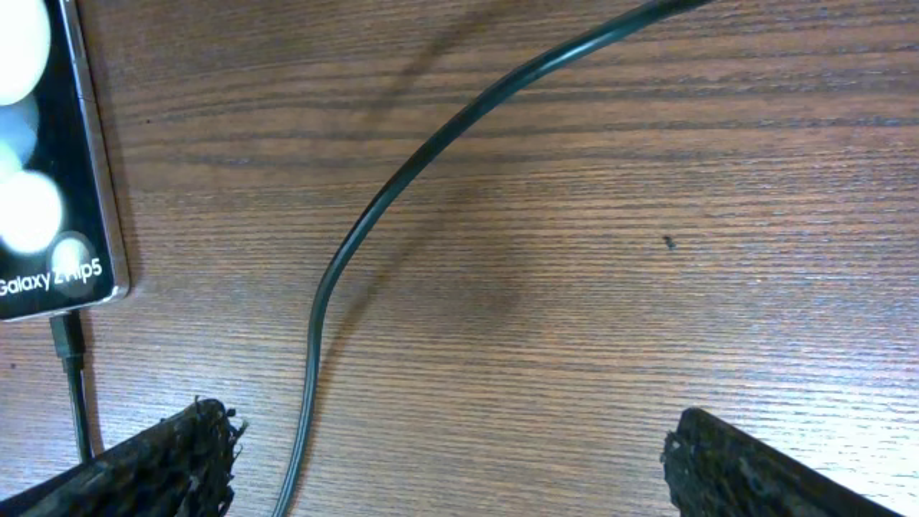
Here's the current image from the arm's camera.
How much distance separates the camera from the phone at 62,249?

19.4 cm

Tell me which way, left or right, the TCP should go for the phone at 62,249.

Left

